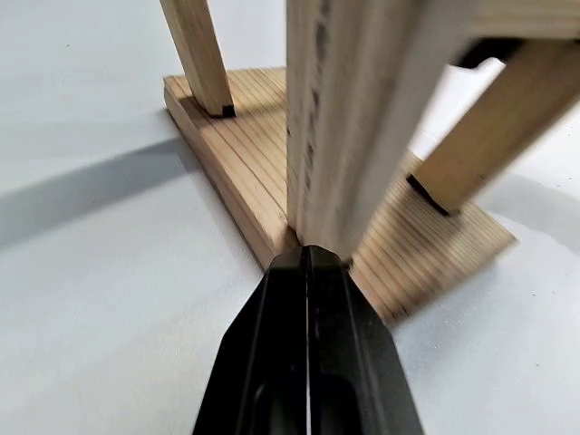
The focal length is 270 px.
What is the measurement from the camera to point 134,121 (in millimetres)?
210

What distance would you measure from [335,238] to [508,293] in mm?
127

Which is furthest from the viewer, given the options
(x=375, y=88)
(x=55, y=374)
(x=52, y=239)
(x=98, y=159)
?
(x=98, y=159)

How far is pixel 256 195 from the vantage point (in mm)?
152

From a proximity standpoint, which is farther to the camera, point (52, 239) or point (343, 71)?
point (52, 239)

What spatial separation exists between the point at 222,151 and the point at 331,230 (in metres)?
0.100

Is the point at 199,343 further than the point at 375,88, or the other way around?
the point at 199,343

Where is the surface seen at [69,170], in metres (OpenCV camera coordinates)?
(-0.142, -0.040, 0.169)

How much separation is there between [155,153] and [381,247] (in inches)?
6.43

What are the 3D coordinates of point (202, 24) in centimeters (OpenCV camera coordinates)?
(-5.4, -11.7, 15.2)

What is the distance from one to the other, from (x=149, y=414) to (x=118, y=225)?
9.7 centimetres

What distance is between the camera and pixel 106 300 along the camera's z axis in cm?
12.5

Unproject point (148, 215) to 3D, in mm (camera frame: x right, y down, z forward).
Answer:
(-87, -12, 158)

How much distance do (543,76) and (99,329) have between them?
222 mm

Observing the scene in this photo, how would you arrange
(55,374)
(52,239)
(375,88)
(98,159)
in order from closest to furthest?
(375,88) < (55,374) < (52,239) < (98,159)

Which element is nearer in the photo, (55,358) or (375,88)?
(375,88)

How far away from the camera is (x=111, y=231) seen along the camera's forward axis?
0.147 meters

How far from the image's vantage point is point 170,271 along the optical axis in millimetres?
138

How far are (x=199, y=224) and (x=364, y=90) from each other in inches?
4.79

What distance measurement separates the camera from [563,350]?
0.147 m

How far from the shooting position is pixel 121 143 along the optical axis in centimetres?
19.2

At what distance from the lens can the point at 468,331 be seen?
0.477ft

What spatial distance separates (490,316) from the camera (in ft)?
0.504
